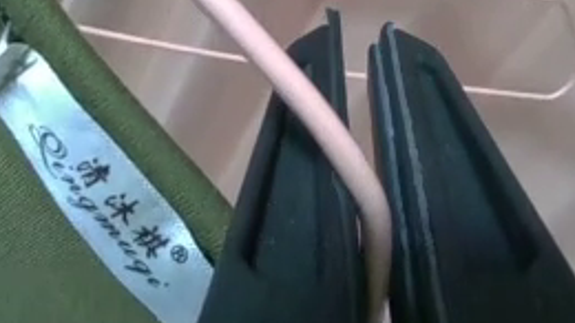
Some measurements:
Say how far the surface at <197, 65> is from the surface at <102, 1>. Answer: ~14.3 cm
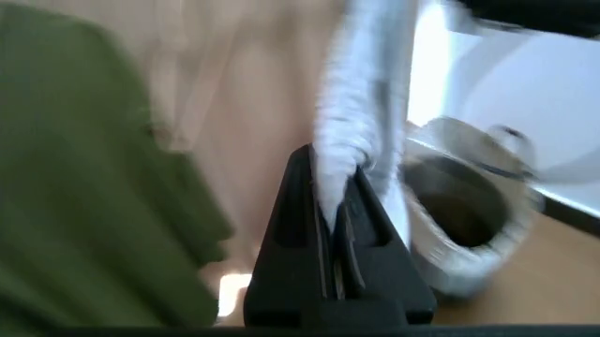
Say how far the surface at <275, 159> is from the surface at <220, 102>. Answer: ~25.4 cm
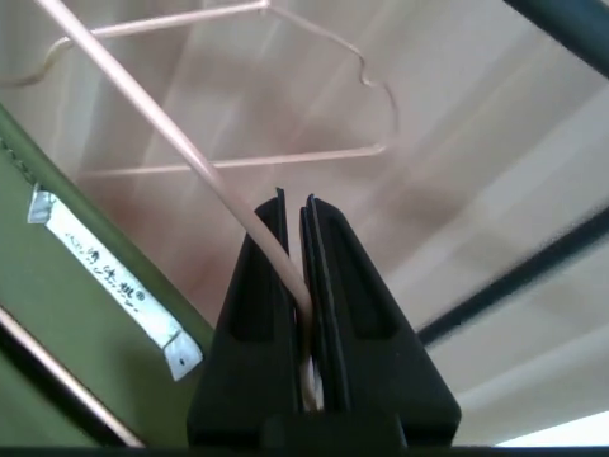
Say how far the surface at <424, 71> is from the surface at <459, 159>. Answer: ~13.6 cm
